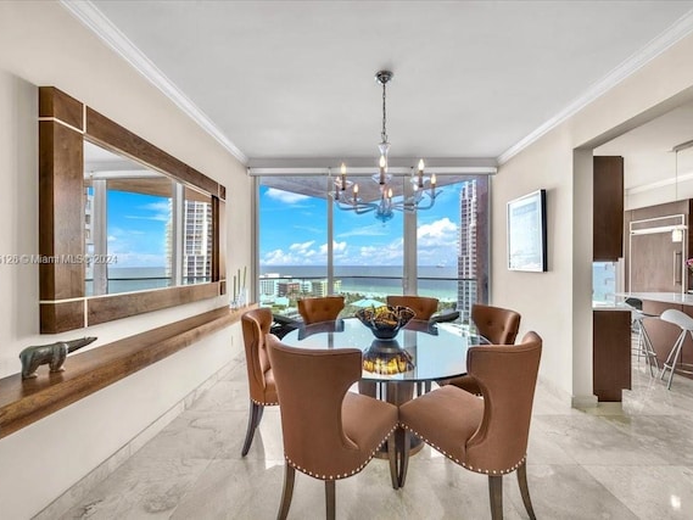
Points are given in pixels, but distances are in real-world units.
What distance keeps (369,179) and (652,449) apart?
3861 millimetres

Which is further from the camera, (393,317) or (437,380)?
(393,317)

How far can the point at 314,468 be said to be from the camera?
4.93ft

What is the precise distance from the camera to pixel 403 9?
1.80 m

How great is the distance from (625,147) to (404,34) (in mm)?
3697

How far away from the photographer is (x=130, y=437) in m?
2.23

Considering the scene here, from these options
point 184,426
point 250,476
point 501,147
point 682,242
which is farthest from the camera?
point 682,242

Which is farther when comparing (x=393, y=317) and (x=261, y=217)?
(x=261, y=217)

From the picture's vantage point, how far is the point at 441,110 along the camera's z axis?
3.03 m

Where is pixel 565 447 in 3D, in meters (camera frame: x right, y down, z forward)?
(1.55, 1.33, 2.31)

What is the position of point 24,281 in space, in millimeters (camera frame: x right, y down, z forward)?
(-1479, 100, 1547)

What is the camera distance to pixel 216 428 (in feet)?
8.56

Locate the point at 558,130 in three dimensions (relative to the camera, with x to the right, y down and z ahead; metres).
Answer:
(2.06, -1.25, 3.17)

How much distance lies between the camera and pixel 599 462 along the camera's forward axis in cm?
214

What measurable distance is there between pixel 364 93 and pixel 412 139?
49.3 inches

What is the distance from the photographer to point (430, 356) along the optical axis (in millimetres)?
2026

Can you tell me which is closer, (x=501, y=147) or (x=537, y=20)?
(x=537, y=20)

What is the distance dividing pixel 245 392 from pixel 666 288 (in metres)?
6.55

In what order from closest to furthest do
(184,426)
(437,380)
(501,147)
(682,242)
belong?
(437,380)
(184,426)
(501,147)
(682,242)

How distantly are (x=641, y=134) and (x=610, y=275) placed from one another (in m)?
1.59

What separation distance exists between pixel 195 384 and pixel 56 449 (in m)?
1.42

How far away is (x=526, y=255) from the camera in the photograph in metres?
3.62

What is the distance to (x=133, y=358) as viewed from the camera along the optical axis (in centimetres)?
187
